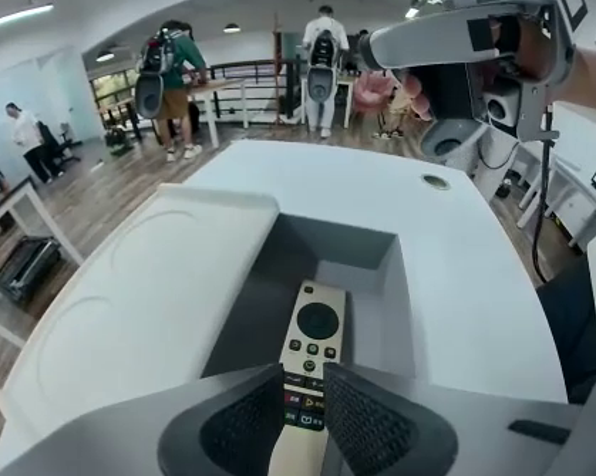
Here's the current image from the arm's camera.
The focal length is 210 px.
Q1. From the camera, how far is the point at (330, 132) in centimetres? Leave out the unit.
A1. 305.6

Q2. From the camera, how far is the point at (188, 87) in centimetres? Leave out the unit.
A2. 219.8

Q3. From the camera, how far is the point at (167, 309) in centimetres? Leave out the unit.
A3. 12.5

